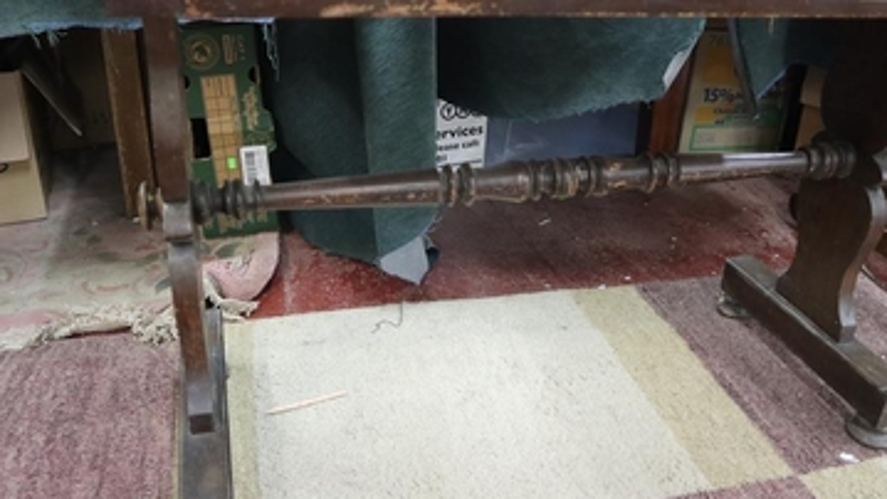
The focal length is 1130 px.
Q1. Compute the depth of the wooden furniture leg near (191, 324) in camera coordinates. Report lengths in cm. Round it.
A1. Its depth is about 118 cm.

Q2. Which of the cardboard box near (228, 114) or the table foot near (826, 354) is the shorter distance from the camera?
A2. The table foot is closer to the camera.

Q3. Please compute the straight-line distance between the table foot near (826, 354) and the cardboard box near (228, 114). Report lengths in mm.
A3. About 923 mm, straight-line.

